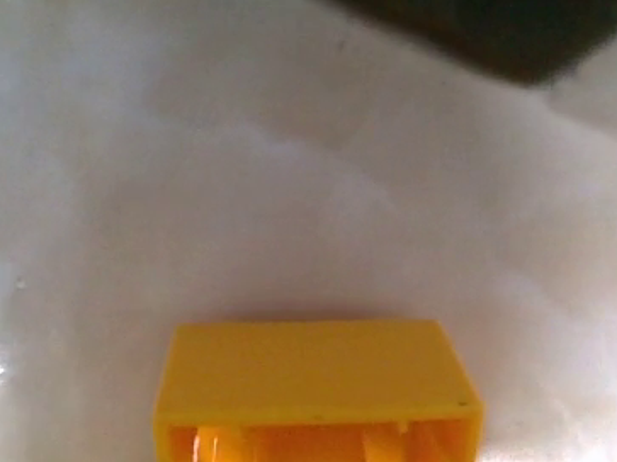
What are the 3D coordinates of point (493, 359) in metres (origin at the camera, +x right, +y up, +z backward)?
(0.025, -0.017, -0.089)

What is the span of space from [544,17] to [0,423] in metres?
0.08

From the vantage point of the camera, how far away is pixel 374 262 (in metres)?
0.08

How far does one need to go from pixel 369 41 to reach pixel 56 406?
0.198 feet

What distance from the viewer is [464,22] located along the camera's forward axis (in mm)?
75

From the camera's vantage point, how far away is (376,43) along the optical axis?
0.246 feet

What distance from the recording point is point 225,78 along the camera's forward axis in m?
0.07

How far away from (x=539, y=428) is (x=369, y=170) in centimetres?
4.6

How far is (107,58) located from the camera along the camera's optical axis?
73 millimetres

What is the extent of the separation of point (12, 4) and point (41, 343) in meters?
0.04

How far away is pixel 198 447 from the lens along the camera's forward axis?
7.5 cm

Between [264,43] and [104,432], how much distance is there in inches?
2.15

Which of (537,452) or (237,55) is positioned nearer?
(237,55)

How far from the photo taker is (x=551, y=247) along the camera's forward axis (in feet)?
0.28

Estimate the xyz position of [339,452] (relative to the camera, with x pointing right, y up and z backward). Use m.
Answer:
(0.003, -0.025, -0.074)

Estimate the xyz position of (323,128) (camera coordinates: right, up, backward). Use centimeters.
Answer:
(0.2, 1.2, -7.7)

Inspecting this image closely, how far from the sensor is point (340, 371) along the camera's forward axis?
0.234 ft

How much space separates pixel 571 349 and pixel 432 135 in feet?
0.12

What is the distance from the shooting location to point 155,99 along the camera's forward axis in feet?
0.25

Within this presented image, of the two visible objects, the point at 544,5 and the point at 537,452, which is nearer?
the point at 544,5

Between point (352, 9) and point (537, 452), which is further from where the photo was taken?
point (537, 452)
